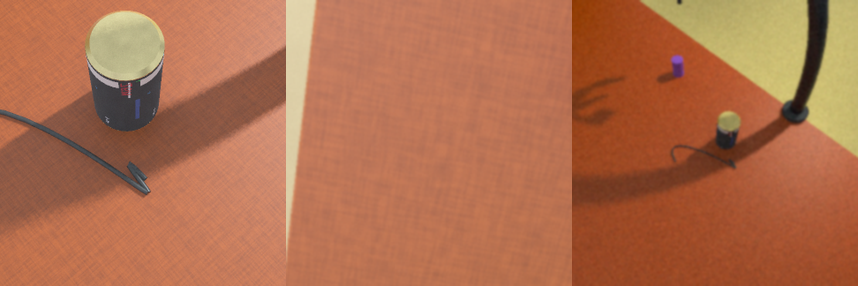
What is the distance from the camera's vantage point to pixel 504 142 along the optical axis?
0.38 meters

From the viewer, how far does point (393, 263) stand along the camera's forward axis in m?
0.41

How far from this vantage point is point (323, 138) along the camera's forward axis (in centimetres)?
38.8

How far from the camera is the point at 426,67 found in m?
0.37

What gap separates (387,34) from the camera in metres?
0.36

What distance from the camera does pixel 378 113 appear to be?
14.93 inches

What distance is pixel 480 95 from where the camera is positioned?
369mm
